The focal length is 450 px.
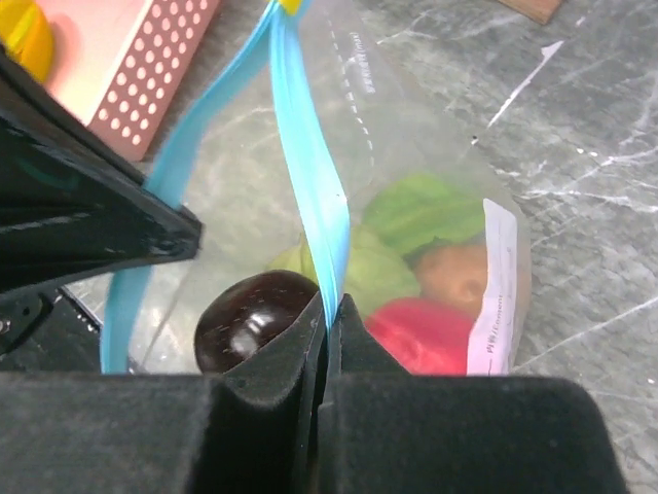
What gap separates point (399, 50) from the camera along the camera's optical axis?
0.38 meters

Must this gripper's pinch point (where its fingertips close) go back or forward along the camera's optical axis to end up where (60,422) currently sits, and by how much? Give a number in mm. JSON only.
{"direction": "back", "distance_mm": 117}

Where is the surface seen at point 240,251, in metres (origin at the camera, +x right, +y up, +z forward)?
(-0.072, -0.004, 0.368)

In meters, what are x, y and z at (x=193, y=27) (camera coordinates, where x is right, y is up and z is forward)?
(-0.116, 0.189, 0.388)

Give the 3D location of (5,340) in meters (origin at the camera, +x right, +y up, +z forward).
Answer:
(-0.264, -0.076, 0.374)

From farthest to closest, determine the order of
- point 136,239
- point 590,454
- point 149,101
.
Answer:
point 149,101 > point 136,239 > point 590,454

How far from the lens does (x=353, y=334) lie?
0.10m

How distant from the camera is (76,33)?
1.407 ft

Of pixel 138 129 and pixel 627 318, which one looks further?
pixel 138 129

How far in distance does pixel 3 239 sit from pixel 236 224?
237mm

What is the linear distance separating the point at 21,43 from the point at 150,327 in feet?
0.88

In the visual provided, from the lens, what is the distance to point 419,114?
369 mm

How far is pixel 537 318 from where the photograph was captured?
32.6cm

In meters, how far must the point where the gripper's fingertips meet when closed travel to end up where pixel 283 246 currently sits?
0.22

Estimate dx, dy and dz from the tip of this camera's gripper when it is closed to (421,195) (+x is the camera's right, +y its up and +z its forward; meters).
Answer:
(0.071, 0.059, 0.197)

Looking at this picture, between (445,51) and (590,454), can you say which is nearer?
(590,454)

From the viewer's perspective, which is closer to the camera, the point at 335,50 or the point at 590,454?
the point at 590,454

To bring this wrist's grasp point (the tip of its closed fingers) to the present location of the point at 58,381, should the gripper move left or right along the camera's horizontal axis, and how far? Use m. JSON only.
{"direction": "left", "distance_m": 0.022}

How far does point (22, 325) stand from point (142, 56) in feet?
0.78

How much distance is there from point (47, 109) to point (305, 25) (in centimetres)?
31.6

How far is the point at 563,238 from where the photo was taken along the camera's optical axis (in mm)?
334

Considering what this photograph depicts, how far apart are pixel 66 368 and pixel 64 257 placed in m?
0.27

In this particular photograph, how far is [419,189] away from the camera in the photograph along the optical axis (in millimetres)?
349

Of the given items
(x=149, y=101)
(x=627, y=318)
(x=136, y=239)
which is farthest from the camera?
(x=149, y=101)

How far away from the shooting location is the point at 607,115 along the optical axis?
1.136 ft

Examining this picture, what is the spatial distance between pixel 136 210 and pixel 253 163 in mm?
236

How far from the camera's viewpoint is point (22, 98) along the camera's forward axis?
125 mm
